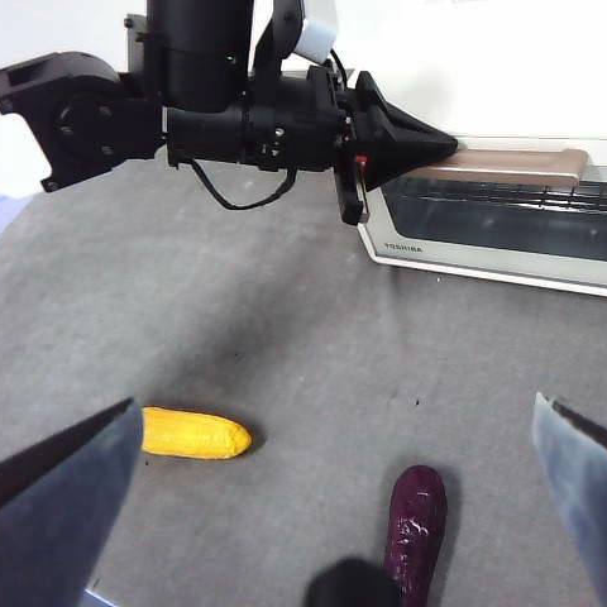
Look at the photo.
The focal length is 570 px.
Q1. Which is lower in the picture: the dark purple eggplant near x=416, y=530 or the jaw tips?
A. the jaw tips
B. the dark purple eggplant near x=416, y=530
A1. B

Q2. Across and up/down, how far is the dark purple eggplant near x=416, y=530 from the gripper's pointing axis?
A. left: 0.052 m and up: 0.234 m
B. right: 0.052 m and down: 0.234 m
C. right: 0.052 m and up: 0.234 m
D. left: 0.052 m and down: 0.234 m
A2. B

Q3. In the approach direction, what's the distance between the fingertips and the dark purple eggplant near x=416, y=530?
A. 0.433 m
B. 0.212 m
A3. B

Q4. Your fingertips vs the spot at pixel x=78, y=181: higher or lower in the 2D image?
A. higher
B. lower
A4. B

